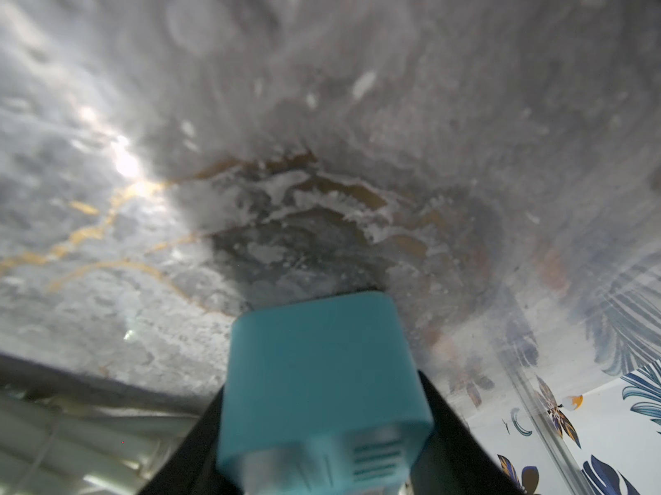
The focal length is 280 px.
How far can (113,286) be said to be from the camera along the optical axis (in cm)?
6.0

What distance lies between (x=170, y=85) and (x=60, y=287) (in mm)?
50

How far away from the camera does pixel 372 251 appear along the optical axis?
0.065 meters

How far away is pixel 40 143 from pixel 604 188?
11.2 centimetres

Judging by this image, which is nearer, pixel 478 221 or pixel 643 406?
pixel 478 221

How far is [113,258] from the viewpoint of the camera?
5.5 centimetres

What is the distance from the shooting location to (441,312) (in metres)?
0.098

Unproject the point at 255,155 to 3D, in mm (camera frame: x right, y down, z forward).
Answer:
(-12, -14, 45)

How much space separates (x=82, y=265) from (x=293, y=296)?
1.76 inches

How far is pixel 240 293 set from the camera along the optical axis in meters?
0.069

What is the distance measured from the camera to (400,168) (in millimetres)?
51

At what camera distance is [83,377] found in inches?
3.32

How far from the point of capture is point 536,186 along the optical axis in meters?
0.061

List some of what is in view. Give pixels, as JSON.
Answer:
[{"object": "socket", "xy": [321, 372]}]

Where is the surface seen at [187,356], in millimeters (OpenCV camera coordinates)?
(-45, 32, 88)

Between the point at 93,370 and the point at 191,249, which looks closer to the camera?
the point at 191,249

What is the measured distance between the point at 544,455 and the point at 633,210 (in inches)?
31.94
